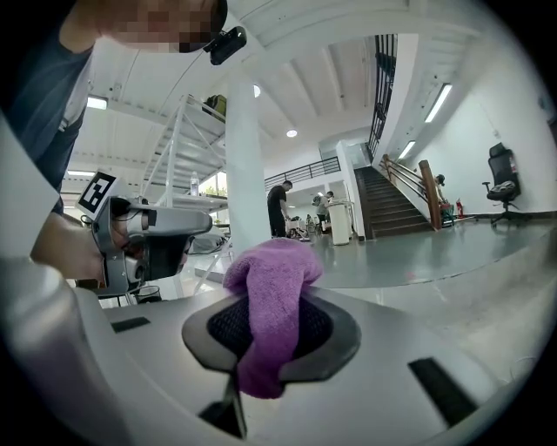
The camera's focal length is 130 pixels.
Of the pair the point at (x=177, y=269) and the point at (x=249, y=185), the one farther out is the point at (x=249, y=185).
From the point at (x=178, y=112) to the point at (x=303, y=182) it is 258.9 in.
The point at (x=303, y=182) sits 267.5 in from the camera.
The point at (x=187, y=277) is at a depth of 61.1 in.
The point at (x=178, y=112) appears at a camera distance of 27.2 in.
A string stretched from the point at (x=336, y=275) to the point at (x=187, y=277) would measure 73.5 in.
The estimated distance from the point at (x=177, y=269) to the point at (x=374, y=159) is 250.9 in.
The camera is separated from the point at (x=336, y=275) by 37.9 in.
